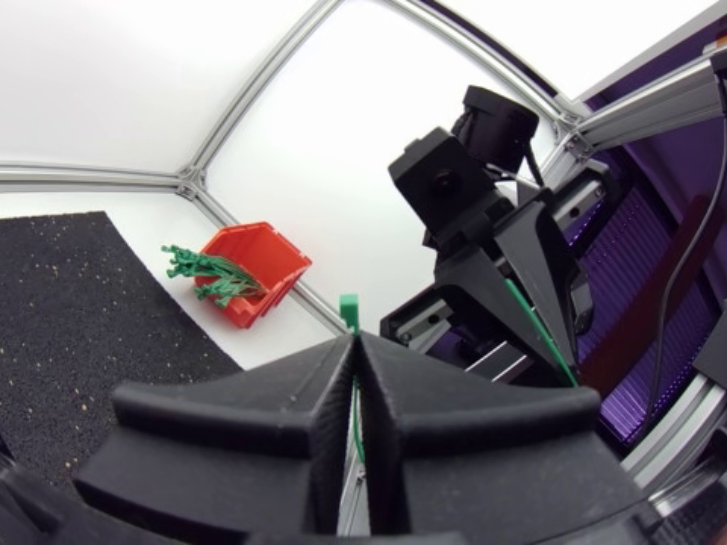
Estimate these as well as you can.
camera-to-spot at (511, 335) distance - 0.13 metres.
camera-nearest of the spot at (171, 351) and the spot at (179, 397) - The spot at (179, 397).
depth at the spot at (199, 182) - 0.83 metres.
the spot at (620, 335) ↔ the spot at (199, 182) distance - 2.44 metres.
which farther the spot at (620, 335) or the spot at (155, 109) - The spot at (620, 335).
